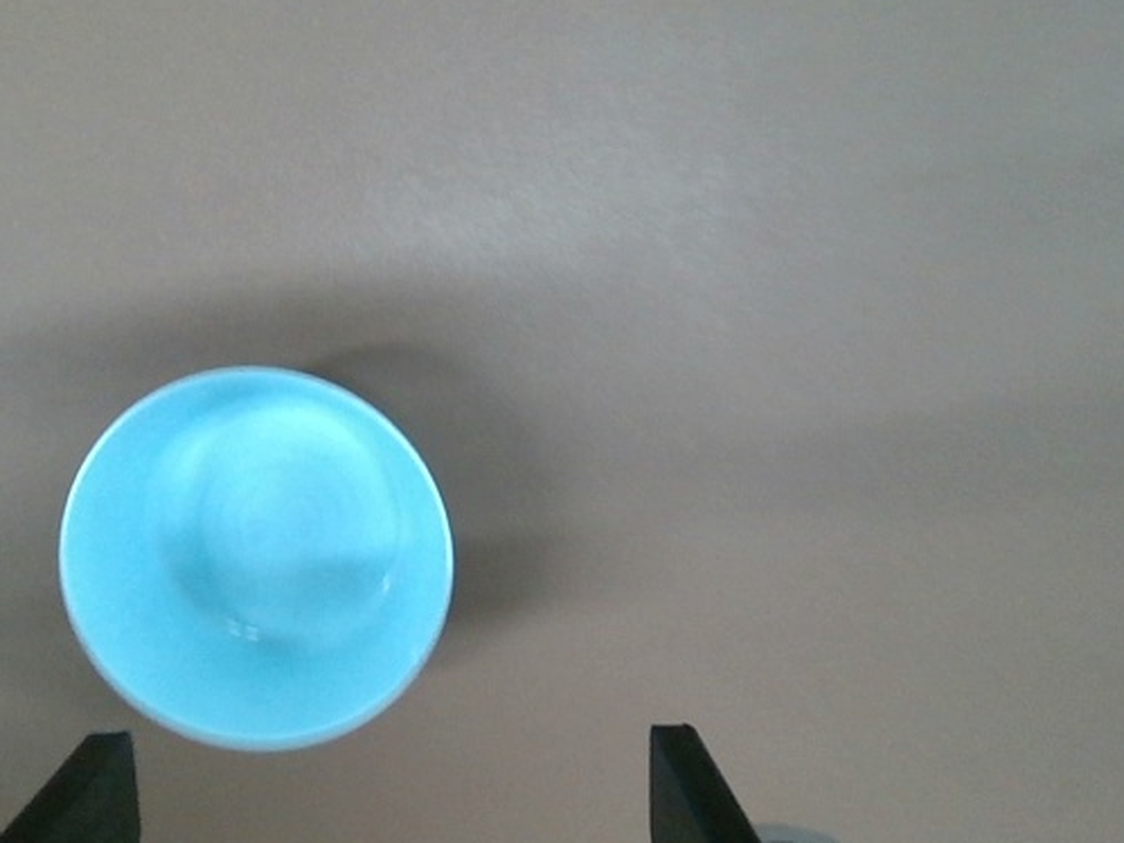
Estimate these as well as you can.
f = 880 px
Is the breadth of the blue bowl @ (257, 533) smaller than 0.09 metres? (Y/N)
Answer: N
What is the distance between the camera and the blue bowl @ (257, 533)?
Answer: 30.8 centimetres
